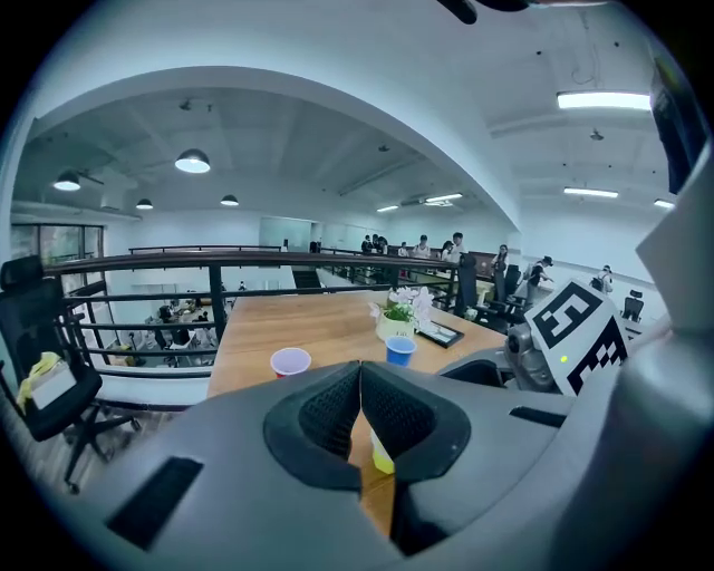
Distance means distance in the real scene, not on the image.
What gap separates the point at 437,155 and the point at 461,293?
158.4 centimetres

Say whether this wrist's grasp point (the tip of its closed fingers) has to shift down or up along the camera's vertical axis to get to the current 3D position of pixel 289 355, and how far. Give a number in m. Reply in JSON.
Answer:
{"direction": "down", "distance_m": 0.093}

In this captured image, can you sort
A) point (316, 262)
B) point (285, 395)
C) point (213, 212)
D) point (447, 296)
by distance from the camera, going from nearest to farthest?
point (285, 395)
point (316, 262)
point (447, 296)
point (213, 212)

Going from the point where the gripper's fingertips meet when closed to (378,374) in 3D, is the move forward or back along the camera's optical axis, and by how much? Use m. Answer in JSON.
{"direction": "back", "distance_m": 0.018}

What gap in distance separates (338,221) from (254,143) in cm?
381.4

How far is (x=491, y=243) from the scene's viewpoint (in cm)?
428.0

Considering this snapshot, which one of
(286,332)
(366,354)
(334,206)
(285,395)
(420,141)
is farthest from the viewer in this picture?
(334,206)

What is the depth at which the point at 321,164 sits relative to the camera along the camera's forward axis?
4302 millimetres

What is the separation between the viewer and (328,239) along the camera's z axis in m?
6.09

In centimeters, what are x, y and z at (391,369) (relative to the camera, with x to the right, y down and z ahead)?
(2.0, 5.4, 9.5)

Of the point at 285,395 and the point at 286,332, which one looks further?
the point at 286,332

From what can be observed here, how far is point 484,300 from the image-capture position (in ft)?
6.68

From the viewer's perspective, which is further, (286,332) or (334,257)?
(334,257)

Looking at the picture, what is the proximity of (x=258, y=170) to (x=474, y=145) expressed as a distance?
567.0 cm

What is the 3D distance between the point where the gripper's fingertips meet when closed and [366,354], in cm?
38.1

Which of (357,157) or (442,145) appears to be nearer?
(442,145)

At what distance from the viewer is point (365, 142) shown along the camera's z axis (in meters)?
3.21

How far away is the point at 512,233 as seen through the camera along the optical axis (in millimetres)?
3846

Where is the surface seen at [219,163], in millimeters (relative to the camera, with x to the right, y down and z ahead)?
(-3839, -3300, 3290)

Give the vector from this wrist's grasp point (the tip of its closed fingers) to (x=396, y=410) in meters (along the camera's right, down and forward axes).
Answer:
(0.012, 0.012, -0.038)

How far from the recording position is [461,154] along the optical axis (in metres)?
1.64

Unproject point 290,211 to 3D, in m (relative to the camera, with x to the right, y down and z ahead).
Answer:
(-2.337, -2.471, 5.396)

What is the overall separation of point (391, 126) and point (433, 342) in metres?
1.73

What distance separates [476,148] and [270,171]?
5.51m

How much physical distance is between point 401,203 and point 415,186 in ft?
3.02

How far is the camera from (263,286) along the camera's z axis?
191.16 inches

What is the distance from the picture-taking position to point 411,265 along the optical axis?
1505 millimetres
